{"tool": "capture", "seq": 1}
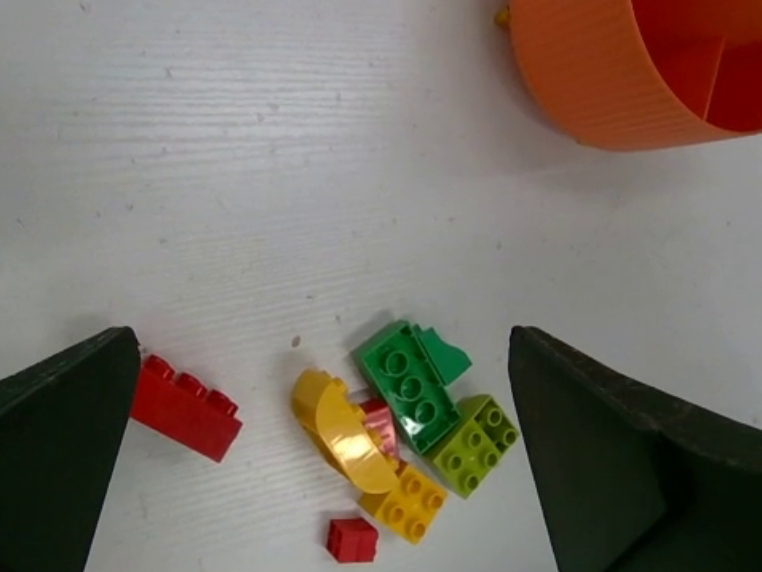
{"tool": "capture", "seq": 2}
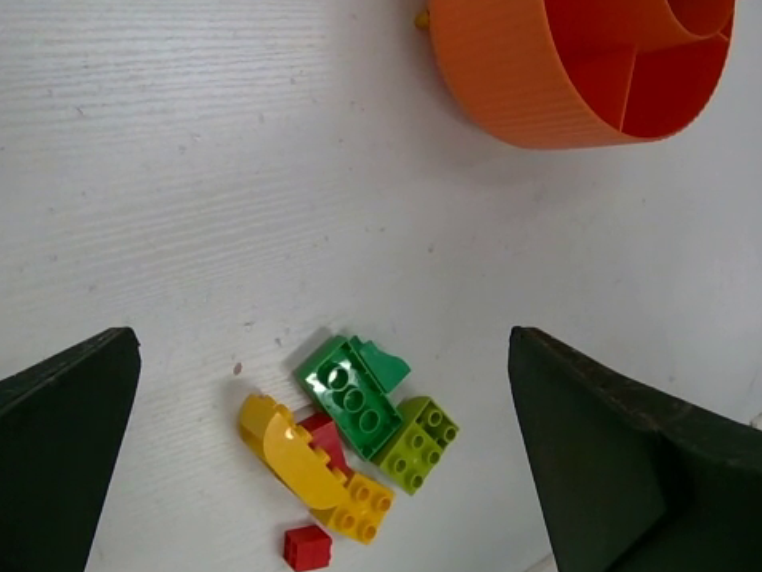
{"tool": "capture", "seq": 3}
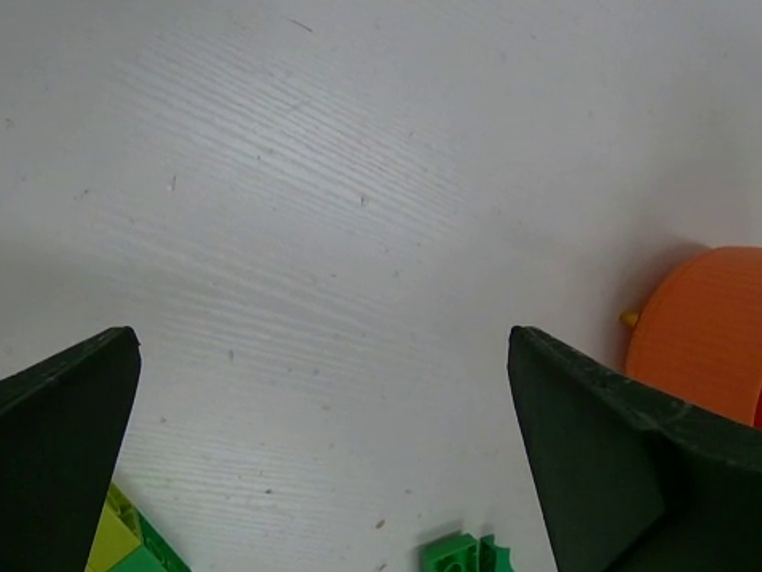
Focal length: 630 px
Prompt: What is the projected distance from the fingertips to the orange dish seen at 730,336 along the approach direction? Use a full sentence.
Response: In the pointing direction, the distance still to close between the jaws and the orange dish seen at 730,336 is 94 mm.

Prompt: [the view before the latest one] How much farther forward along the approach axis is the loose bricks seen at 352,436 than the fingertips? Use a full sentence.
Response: Moving straight along its axis, the tool tip reaches the level of the loose bricks seen at 352,436 after 59 mm.

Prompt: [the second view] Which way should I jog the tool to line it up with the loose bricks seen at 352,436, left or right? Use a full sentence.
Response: With respect to the fingers, the loose bricks seen at 352,436 are located on the right.

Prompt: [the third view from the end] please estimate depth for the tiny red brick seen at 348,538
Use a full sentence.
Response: The tiny red brick seen at 348,538 appears at a camera distance of 303 mm.

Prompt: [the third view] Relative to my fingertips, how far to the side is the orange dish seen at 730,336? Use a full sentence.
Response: Measured sideways from the fingers, the position of the orange dish seen at 730,336 is 207 mm right.

